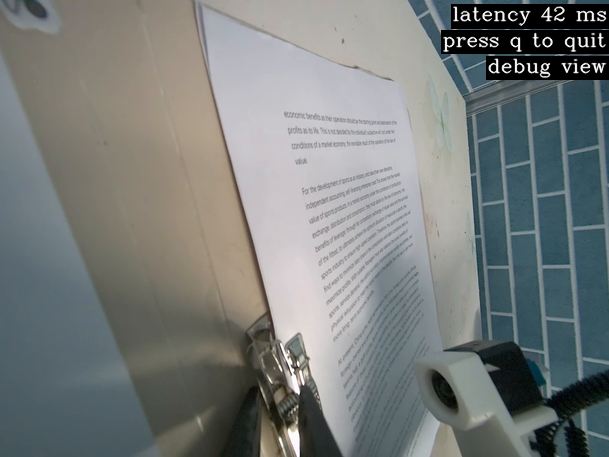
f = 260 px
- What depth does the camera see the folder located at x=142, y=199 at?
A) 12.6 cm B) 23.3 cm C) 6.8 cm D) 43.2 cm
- C) 6.8 cm
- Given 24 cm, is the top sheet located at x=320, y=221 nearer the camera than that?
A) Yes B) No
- A) Yes
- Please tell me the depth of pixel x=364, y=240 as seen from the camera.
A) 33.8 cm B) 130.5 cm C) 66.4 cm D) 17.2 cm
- D) 17.2 cm
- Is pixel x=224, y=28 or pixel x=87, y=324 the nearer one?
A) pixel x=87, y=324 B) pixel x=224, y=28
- A) pixel x=87, y=324
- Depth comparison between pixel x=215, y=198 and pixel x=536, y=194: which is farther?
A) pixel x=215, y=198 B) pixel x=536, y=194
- B) pixel x=536, y=194
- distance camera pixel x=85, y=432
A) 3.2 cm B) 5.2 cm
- B) 5.2 cm
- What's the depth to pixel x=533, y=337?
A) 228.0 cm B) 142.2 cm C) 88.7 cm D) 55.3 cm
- D) 55.3 cm
